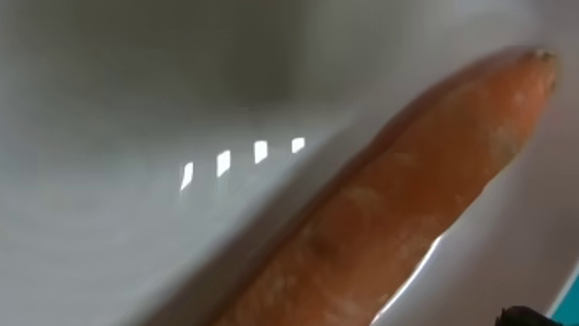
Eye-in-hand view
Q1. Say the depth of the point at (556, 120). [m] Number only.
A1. 0.099

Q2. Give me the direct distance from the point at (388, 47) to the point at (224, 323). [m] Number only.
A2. 0.070

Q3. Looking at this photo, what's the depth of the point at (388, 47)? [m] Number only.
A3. 0.098

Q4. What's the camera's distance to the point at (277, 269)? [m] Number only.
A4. 0.116

